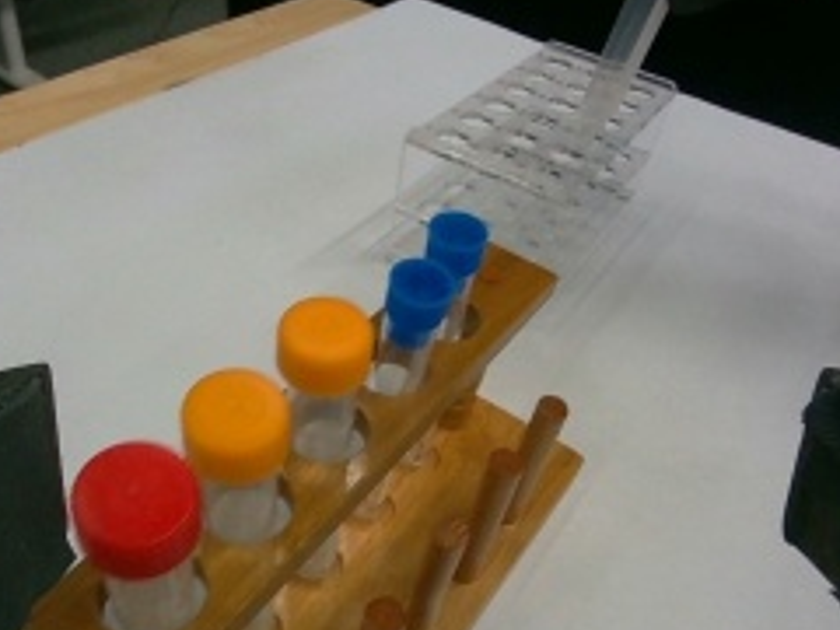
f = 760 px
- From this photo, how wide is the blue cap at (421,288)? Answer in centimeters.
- 1.5 cm.
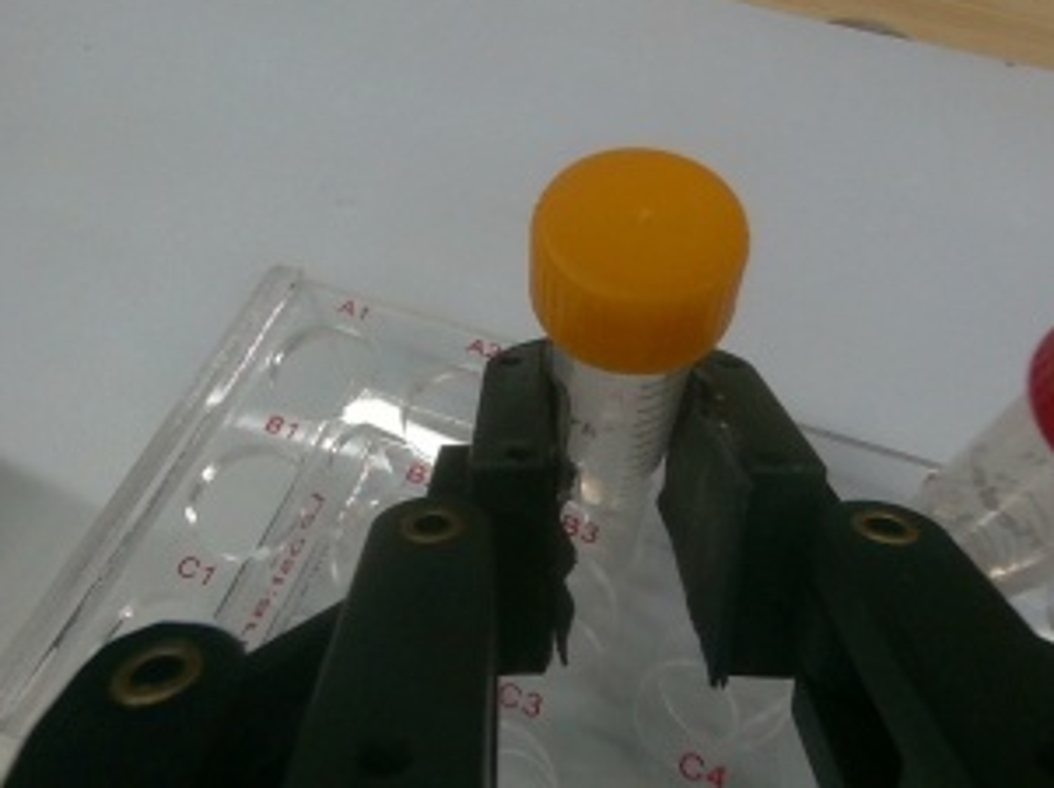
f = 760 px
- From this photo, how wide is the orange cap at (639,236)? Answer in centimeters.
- 1.7 cm.
